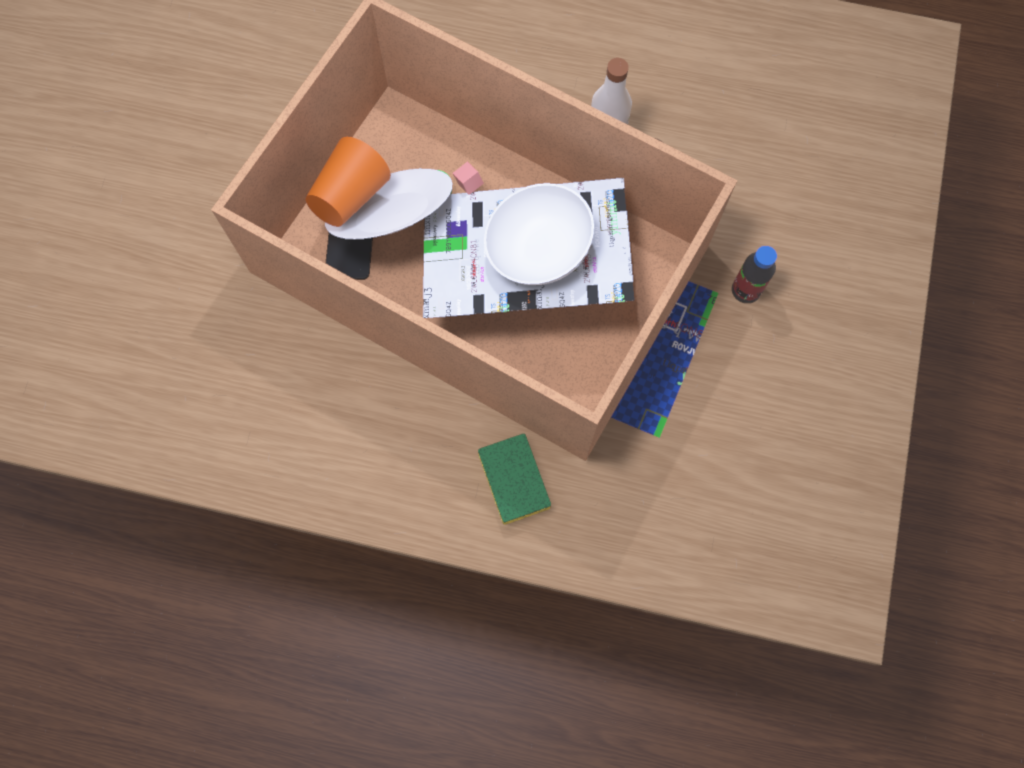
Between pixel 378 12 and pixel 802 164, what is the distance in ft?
2.327

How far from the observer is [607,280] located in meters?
1.461

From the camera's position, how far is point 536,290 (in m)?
1.467

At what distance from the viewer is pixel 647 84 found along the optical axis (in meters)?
1.726

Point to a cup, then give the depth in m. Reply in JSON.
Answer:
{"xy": [347, 181], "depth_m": 1.483}

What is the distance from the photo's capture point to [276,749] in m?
2.125

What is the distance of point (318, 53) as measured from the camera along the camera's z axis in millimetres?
1742

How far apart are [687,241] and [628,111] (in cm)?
22.6

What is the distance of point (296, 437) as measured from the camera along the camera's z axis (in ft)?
5.098

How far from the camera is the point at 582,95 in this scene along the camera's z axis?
67.71 inches

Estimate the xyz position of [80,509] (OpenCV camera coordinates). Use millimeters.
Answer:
(-938, 273, 2265)

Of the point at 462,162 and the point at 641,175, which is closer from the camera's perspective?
the point at 641,175

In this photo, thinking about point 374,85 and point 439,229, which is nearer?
point 439,229

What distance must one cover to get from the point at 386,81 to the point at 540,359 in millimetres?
534

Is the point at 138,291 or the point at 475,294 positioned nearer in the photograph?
the point at 475,294

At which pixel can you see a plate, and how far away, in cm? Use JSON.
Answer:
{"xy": [397, 204], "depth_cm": 155.8}

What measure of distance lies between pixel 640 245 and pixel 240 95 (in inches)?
27.73

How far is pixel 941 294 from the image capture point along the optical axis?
2.409m

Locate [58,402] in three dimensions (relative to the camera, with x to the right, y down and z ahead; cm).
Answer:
(-68.3, 2.8, 156.9)
